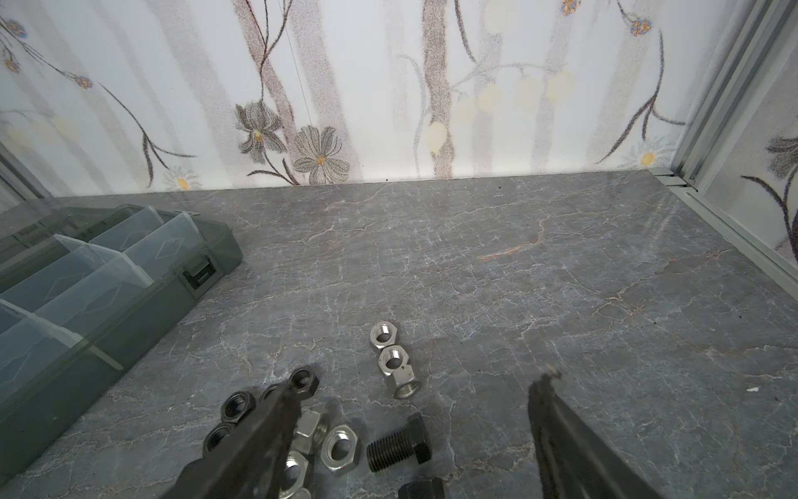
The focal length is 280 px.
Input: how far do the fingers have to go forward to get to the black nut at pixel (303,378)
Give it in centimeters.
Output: Something like 10.3 centimetres.
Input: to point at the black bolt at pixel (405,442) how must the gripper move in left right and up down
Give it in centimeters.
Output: Roughly 0.1 centimetres left and 10.4 centimetres down.
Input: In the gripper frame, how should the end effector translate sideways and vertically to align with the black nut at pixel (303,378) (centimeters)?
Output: Move 8.9 centimetres left and 11.6 centimetres down.
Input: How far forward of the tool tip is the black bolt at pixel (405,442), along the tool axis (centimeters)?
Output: Close to 4.8 centimetres.
